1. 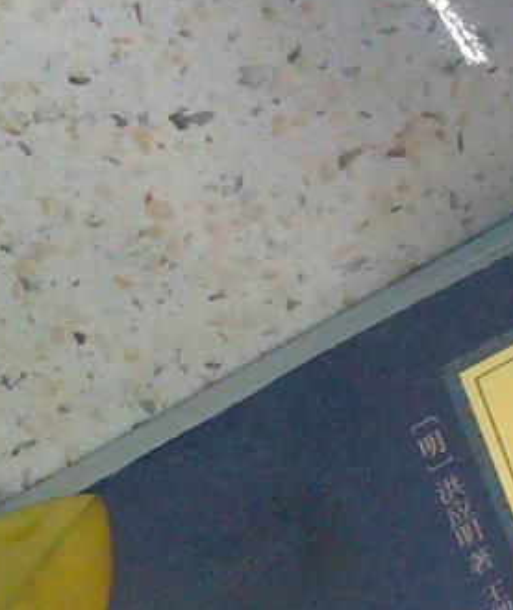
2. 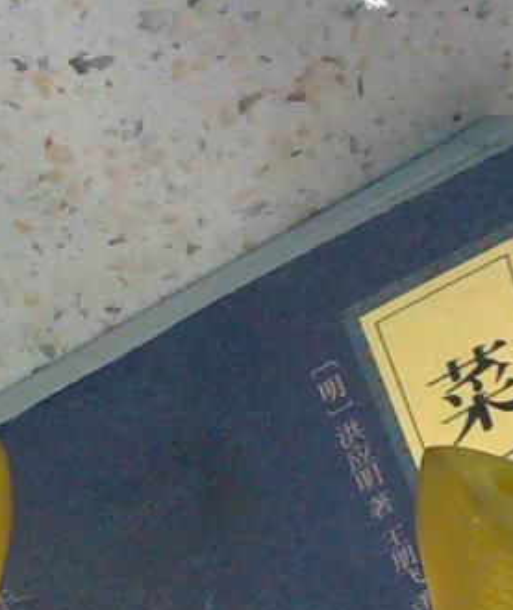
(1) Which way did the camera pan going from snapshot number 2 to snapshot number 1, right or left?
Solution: left
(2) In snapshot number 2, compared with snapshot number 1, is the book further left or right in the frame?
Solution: left
